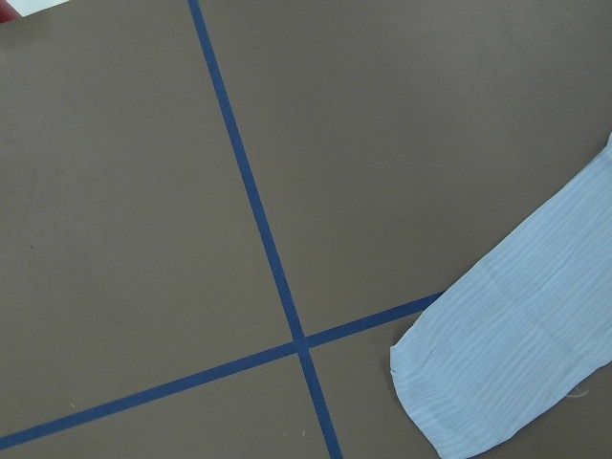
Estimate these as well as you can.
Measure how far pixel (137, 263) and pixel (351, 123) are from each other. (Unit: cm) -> 23.1 cm
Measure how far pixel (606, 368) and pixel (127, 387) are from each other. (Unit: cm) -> 39.7 cm
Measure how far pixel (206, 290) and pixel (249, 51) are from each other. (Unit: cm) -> 23.1 cm
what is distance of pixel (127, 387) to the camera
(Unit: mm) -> 378 mm
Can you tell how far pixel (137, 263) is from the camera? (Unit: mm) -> 397 mm
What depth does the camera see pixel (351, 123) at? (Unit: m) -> 0.410 m
